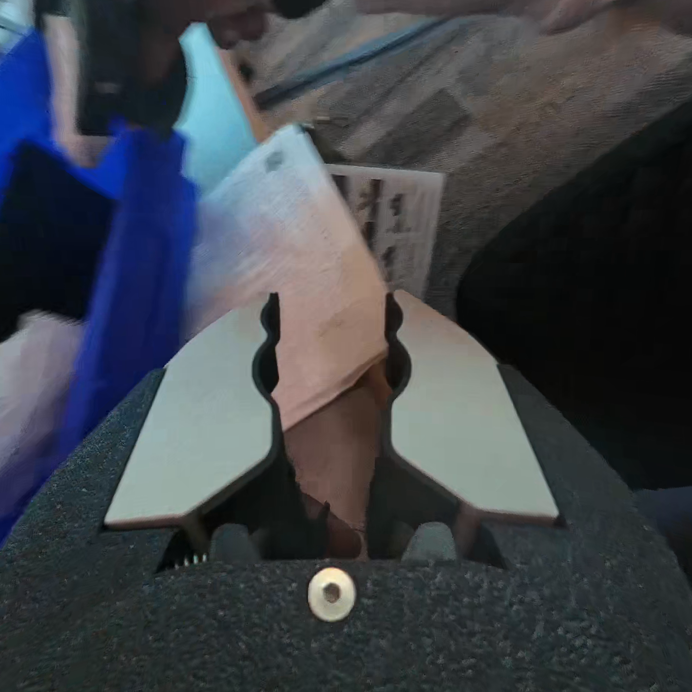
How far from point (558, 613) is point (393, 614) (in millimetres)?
20

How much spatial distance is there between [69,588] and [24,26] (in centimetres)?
24.0

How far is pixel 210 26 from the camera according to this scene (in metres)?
0.165

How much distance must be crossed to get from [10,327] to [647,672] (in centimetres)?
25.7

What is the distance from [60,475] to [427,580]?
6.3 cm

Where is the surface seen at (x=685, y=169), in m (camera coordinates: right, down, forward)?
(0.136, -0.071, 0.159)

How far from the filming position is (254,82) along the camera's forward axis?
143.5cm

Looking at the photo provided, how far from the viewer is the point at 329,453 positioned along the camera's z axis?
161 millimetres

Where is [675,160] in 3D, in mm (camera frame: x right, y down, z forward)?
(133, -76, 161)

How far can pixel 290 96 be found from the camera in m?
1.318

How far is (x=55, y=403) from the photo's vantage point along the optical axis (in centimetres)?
16.4

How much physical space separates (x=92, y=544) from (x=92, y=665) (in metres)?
0.018

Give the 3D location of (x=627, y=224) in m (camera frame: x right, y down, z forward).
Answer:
(0.116, -0.051, 0.164)

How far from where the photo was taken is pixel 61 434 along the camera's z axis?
151 millimetres

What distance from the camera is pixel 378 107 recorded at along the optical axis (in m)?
1.119

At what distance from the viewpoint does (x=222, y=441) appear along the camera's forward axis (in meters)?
0.076

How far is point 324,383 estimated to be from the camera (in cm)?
16.3
